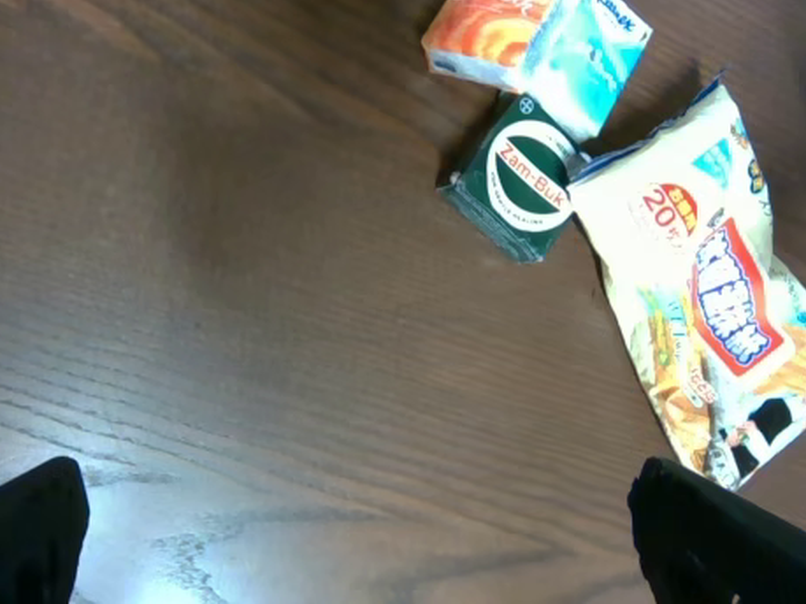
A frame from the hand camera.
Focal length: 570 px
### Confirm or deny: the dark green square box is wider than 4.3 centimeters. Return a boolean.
true

